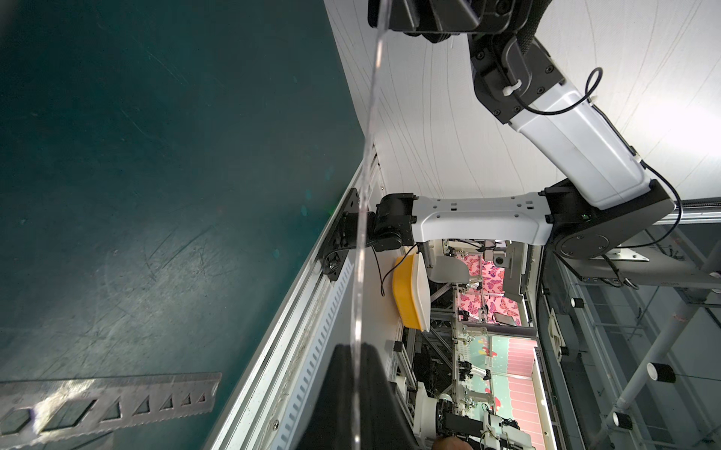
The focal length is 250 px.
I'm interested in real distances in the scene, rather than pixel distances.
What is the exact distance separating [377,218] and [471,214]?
158 millimetres

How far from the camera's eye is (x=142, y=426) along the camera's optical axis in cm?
19.0

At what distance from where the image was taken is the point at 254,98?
1.032 feet

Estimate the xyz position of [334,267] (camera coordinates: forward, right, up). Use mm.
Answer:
(446, -41, -81)

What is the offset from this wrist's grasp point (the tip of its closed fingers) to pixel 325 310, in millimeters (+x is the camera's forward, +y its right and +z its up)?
(332, -53, -96)

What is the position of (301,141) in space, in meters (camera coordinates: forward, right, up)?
(0.401, -0.088, 0.115)

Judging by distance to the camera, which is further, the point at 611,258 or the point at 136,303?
the point at 611,258

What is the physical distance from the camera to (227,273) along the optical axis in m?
0.27

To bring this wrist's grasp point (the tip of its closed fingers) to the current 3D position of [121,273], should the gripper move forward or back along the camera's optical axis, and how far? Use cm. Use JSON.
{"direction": "forward", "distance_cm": 9.0}

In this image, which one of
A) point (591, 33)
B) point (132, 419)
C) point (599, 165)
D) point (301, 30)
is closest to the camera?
point (132, 419)

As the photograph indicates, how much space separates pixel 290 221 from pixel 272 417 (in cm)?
23.2

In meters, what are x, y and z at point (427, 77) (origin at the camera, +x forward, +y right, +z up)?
(0.577, 0.160, 0.302)

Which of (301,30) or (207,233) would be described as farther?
(301,30)

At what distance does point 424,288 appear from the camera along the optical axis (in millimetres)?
825

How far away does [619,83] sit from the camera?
49.5 cm

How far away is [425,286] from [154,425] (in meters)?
0.76

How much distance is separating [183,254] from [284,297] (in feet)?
0.49

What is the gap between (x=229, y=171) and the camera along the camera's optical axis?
275 millimetres

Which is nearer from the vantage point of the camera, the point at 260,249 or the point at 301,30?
the point at 260,249

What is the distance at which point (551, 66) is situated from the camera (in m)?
0.24

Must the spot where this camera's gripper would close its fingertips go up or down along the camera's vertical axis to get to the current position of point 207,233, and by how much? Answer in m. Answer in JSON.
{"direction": "up", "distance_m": 0.037}

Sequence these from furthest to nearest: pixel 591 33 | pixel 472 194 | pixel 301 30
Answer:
pixel 472 194 → pixel 591 33 → pixel 301 30

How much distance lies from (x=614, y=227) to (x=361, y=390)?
1.359ft

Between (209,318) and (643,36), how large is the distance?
795 millimetres

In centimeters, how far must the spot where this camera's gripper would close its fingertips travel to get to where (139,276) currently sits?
19.6

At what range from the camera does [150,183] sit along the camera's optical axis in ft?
0.67

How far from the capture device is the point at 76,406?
0.524 ft
